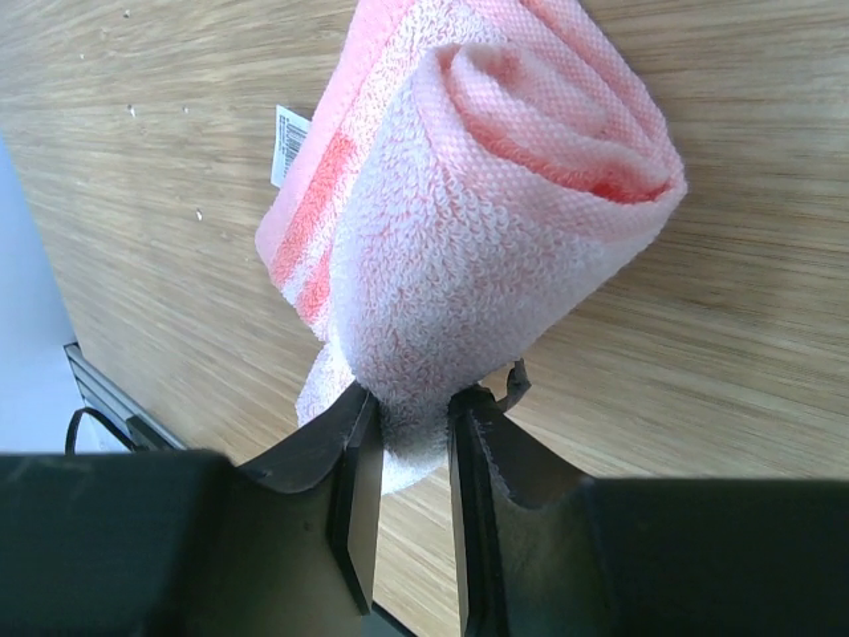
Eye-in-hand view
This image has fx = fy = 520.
Query: By how much, and which way, is the pink towel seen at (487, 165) off to the side of the gripper?
Result: 1.3 cm right
Query: Does the white label lie left or right of the jaws?
Result: Left
Query: What forward distance along the gripper's pointing direction separates the fingertips from the white label?
Result: Around 9.5 cm
